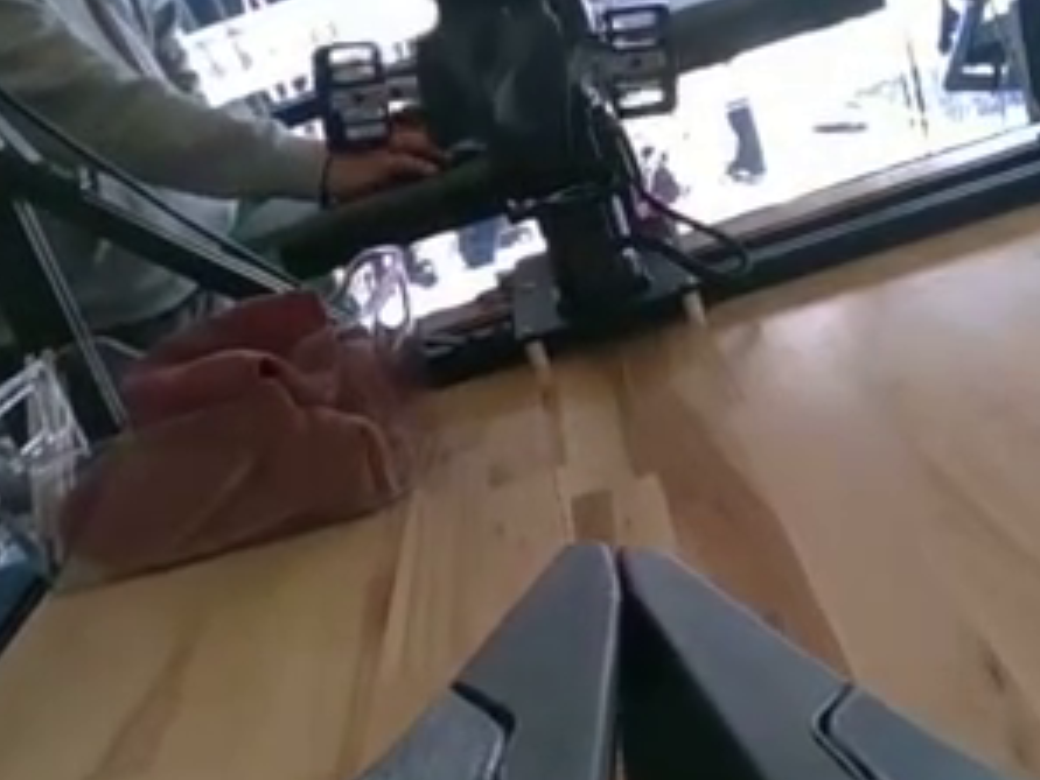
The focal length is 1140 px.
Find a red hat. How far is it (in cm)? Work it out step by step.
Position in the image: (239, 445)
Endpoints: (83, 468), (398, 386)
Apparent span = √((398 − 83)² + (468 − 386)²) = 325 px
True span ≈ 17.7 cm
Depth = focal length × true span ÷ apparent span = 1140 × 17.7 ÷ 325 = 62.1 cm
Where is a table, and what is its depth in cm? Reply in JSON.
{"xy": [887, 515], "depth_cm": 44.4}
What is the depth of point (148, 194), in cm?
80.9
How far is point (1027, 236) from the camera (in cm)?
66.8
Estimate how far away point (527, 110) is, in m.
0.559
